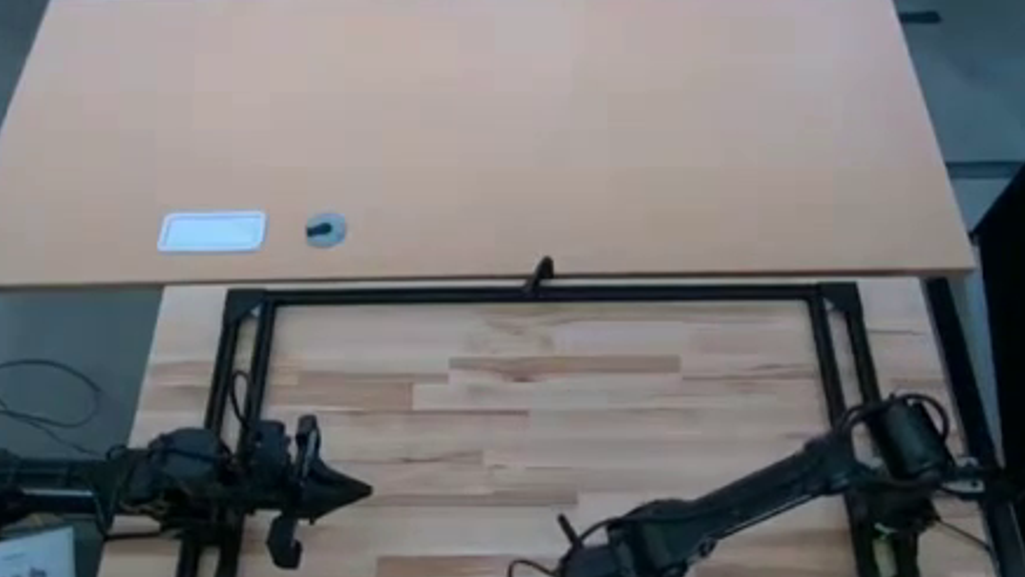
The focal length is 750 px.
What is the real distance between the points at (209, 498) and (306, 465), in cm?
11.1
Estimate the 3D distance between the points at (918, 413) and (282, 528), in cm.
65.2
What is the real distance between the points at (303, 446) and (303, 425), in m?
0.026
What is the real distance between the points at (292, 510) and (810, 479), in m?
0.561
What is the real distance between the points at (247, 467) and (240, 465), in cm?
1.0
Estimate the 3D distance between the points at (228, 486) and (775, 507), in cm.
59.2
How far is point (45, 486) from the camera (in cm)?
85.0
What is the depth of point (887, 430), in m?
0.686
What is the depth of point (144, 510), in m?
0.851
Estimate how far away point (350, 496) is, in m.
0.881
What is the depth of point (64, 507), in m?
0.913
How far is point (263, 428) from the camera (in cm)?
84.4
